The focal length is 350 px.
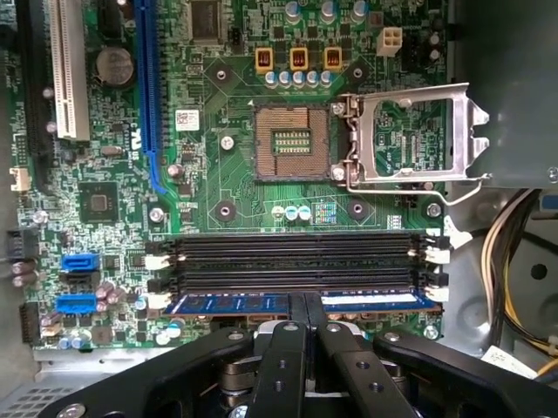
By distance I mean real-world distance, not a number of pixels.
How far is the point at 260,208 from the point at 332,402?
0.404 feet

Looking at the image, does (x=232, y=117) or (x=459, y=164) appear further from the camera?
(x=232, y=117)

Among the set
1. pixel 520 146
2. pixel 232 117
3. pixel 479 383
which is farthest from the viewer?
pixel 232 117

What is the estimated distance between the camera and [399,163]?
0.628ft

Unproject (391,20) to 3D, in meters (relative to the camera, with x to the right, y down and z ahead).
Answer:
(0.061, -0.104, 0.184)

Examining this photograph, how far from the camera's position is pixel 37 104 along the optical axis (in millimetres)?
181

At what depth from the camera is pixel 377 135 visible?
0.190 metres

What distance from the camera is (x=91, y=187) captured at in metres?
0.192

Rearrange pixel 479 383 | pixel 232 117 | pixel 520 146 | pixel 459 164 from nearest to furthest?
pixel 479 383 < pixel 520 146 < pixel 459 164 < pixel 232 117

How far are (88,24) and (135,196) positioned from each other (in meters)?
0.094

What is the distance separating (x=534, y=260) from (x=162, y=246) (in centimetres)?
21.9

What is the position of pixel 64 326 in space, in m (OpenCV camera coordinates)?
(-0.124, 0.066, 0.197)

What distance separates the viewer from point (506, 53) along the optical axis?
152 mm

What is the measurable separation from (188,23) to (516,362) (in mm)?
247

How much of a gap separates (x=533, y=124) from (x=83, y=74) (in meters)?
0.215

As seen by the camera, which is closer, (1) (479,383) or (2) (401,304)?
(1) (479,383)

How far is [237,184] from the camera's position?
19.3 centimetres

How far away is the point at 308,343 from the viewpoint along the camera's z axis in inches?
4.66

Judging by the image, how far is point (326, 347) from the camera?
10.4 centimetres

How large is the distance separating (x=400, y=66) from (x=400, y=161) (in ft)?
0.169

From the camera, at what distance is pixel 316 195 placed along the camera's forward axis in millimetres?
193

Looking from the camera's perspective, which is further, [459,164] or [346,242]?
[346,242]

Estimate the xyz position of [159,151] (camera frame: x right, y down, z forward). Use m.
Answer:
(-0.067, -0.034, 0.190)
